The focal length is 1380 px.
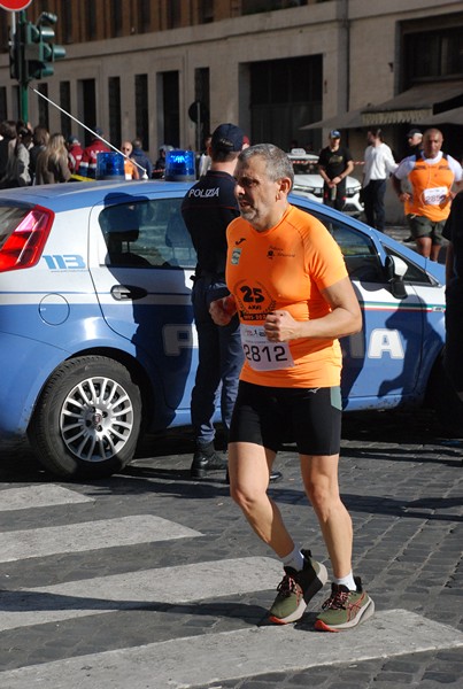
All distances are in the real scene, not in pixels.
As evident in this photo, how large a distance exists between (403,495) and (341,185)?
60.7ft

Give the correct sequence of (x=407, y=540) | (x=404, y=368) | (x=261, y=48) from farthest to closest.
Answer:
(x=261, y=48) > (x=404, y=368) > (x=407, y=540)

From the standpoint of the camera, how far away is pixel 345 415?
9812 mm

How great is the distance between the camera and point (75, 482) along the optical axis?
777 cm

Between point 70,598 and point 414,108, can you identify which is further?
point 414,108

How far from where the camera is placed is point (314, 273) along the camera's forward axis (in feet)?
16.4

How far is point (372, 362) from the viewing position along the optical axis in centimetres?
852

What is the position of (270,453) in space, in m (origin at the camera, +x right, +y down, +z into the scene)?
(0.15, 0.41, 5.18)

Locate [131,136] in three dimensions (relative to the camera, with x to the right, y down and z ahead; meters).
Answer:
(-3.87, -8.08, 53.31)

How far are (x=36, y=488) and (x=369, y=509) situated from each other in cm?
186

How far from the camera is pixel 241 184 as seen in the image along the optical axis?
5.02 metres

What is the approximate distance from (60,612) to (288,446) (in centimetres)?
372

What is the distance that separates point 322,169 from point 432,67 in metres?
13.9

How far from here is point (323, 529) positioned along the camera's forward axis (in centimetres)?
508

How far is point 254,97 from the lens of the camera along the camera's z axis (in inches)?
1834

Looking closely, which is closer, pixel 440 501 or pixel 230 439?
pixel 230 439

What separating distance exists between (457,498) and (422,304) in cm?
177

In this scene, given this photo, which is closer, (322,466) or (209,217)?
(322,466)

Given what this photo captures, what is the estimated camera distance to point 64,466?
7.68m

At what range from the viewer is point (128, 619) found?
5266 millimetres

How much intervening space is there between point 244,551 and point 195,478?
5.62 feet

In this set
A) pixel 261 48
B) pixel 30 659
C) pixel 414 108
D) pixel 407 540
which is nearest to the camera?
pixel 30 659

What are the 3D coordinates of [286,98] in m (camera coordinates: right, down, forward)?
(1.81, -8.08, 45.09)
